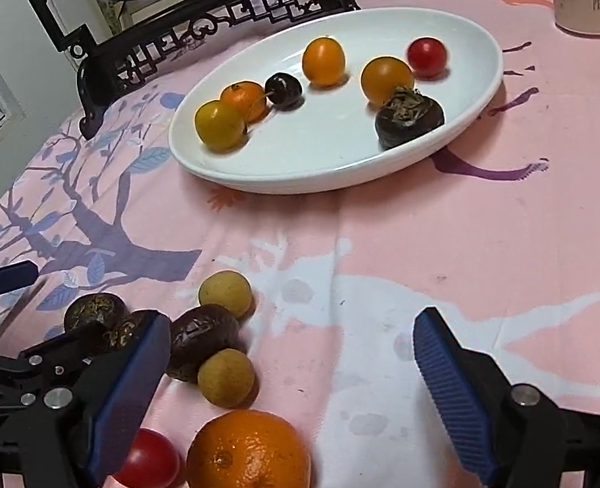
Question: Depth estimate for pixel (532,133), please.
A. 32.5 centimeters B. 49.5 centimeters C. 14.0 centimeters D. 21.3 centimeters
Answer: D.

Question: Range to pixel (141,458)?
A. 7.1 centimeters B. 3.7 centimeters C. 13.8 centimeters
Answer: C.

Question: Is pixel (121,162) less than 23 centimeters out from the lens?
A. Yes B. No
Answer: B.

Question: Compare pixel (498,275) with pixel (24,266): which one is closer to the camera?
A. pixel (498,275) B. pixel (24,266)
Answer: A.

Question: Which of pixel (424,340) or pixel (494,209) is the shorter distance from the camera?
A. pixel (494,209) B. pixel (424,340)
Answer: B.

